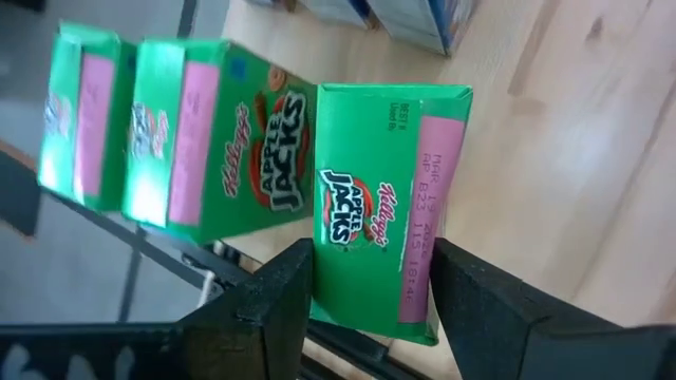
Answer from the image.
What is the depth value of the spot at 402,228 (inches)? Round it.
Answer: 3
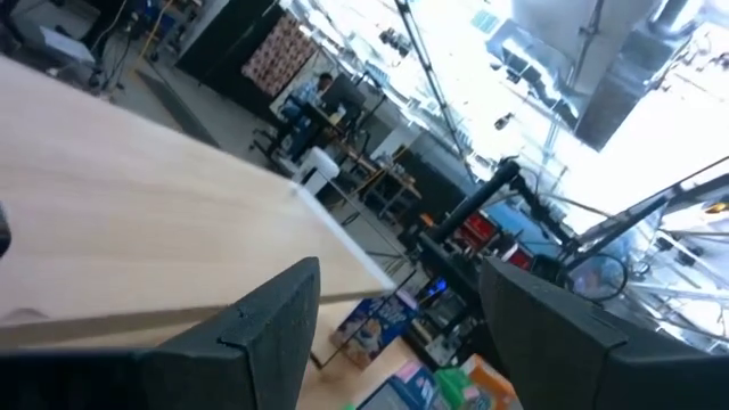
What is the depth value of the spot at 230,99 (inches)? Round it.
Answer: 206
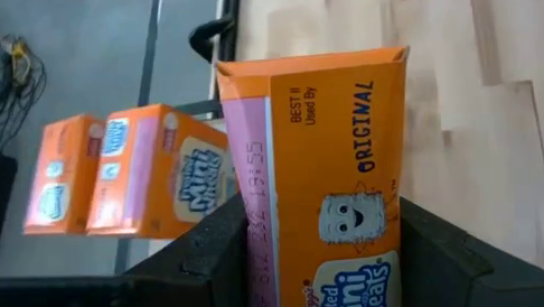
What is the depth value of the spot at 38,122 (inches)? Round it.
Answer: 88
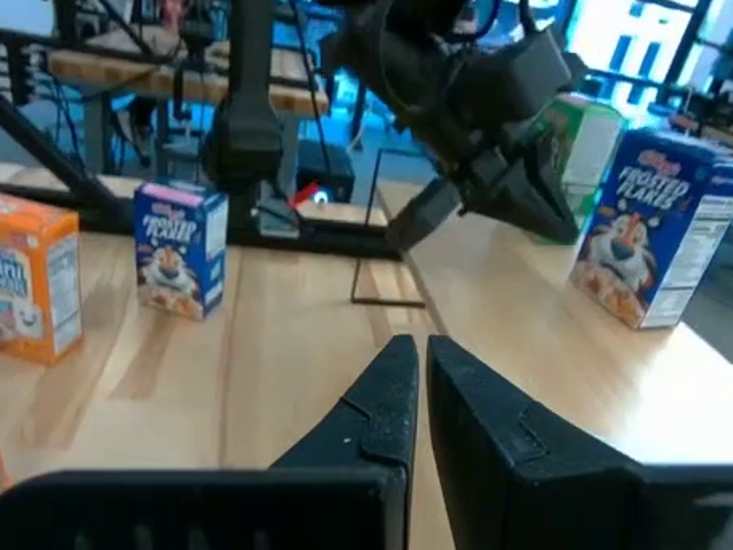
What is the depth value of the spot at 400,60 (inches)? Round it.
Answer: 13
